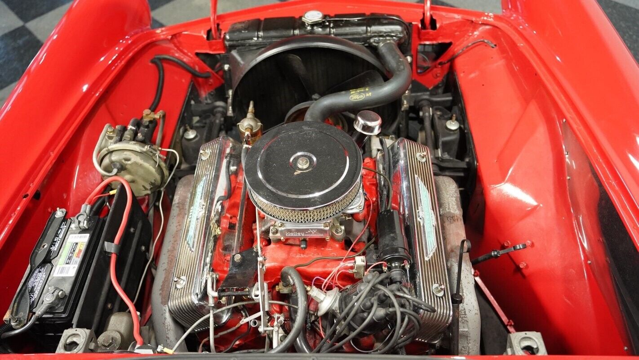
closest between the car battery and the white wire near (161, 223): the car battery
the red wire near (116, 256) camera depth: 4.2 feet
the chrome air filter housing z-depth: 3.7 feet
